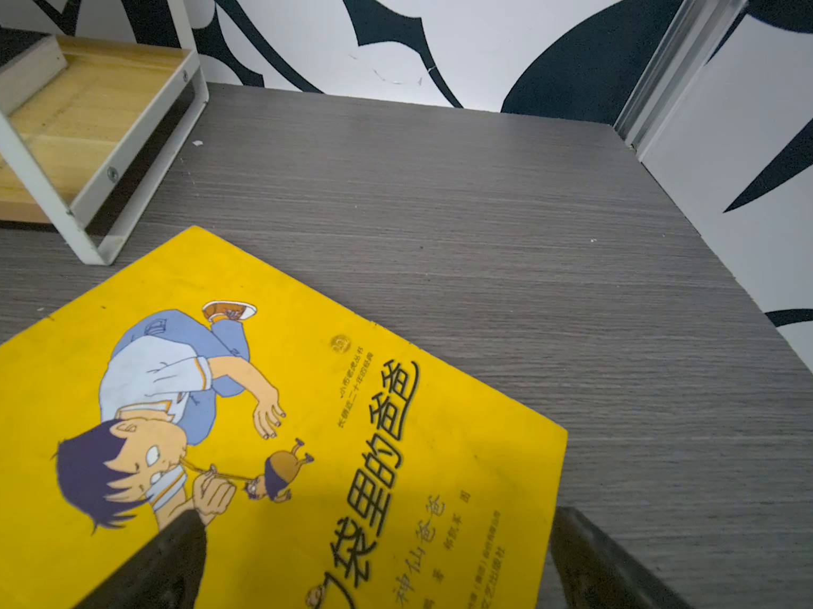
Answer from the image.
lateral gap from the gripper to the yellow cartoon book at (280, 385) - 4 cm to the left
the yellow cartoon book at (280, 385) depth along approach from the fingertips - 6 cm
